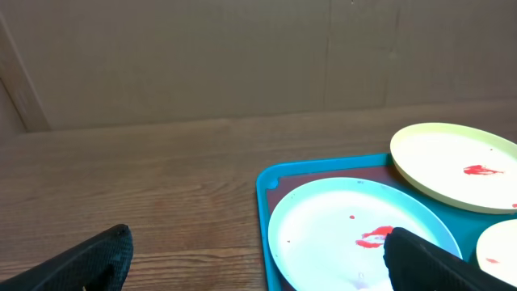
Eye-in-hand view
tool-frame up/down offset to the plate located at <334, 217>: Down 5.8 in.
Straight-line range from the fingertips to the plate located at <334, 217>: 9.8 in.
